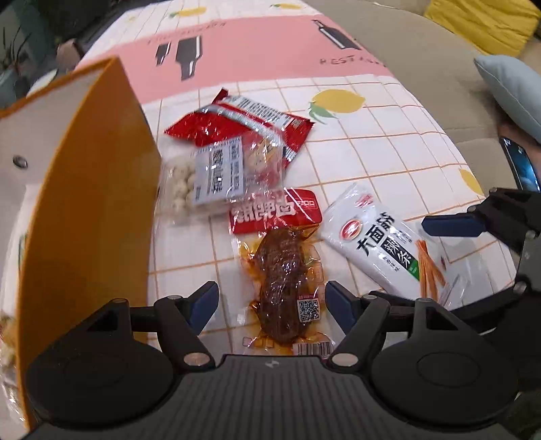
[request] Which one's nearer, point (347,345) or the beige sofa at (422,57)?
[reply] Point (347,345).
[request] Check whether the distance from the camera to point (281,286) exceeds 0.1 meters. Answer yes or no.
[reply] Yes.
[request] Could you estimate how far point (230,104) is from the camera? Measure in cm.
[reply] About 21.4 centimeters.
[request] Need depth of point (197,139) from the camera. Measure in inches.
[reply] About 8.2 inches.
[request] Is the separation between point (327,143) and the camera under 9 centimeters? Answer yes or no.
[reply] No.
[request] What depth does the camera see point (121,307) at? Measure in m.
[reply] About 0.079 meters.
